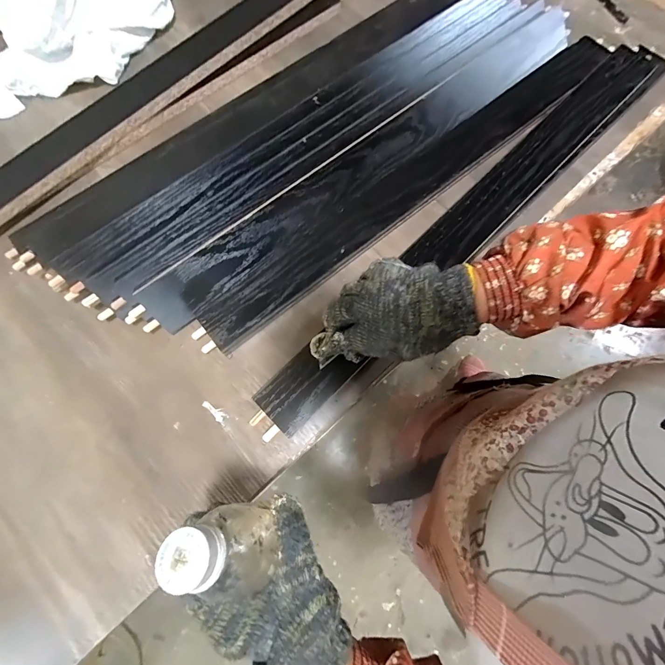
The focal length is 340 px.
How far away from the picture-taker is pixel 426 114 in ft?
1.382

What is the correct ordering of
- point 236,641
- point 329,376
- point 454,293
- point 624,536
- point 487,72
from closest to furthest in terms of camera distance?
point 624,536 → point 236,641 → point 454,293 → point 329,376 → point 487,72

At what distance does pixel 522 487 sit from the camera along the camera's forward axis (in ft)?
0.685

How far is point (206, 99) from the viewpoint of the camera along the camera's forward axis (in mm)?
474

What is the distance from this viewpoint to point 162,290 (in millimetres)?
363

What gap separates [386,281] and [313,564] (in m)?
0.220

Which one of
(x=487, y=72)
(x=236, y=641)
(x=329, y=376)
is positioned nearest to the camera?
(x=236, y=641)

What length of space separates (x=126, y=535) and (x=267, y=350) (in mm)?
224

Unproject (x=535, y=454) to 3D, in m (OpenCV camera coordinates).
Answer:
(0.128, 0.077, 0.214)

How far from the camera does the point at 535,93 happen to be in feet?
1.465

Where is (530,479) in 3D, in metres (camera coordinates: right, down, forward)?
(0.122, 0.090, 0.208)

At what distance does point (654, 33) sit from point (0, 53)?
91.5cm

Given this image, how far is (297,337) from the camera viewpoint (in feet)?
1.262

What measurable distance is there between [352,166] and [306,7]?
0.310m

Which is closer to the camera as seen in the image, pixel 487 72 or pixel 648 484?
pixel 648 484

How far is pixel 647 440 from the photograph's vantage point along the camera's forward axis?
17.8 cm

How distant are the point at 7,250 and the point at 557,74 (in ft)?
2.412

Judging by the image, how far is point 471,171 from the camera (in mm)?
426

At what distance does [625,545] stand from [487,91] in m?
0.511

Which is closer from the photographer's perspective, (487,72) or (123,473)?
(123,473)

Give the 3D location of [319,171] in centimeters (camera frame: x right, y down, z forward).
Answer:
(-1.5, -18.5, 39.1)

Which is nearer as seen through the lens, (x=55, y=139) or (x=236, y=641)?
(x=236, y=641)

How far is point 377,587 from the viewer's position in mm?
1039
